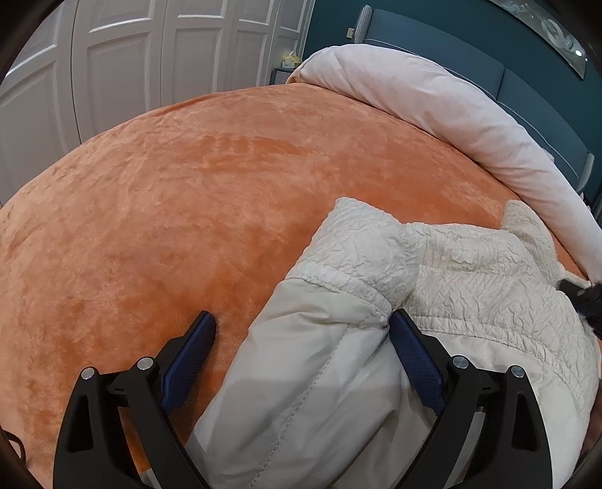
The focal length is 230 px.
(1) For this photo, is the spot at pixel [108, 234] or the spot at pixel [215, 139] closer to the camera?
Solution: spot at pixel [108, 234]
(2) Let me know the depth of the spot at pixel [396, 131]. [centimetres] Leave out the unit.
Solution: 41.7
(3) I want to know how far the spot at pixel [468, 92] is from the camera. [centimetres] Leave out the unit.
Solution: 41.4
(4) Judging from the image, how far is the spot at pixel [238, 413] from the spot at pixel [468, 92] (centimetres)? Leave out the unit.
Solution: 78.3
(5) What distance separates the spot at pixel [238, 413] from the camera (centimetres)? Leave out the unit.
Solution: 6.8
